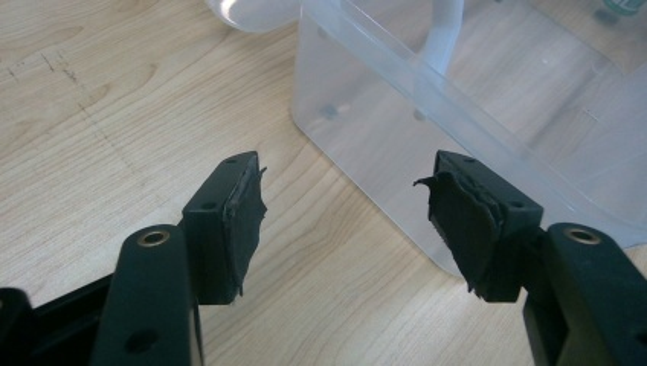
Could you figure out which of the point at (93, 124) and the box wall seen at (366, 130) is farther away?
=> the point at (93, 124)
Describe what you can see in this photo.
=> Two black gripper fingers with worn, torn pads reach in from the bottom of the view over a surface with a light wood grain. A clear plastic container sits on the surface at the upper right. Part of another pale, rounded object shows at the top edge.
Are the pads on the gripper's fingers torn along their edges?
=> Yes, the pads have ragged, torn edges.
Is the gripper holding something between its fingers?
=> No, the gripper's fingers are open and nothing is gripped between them.
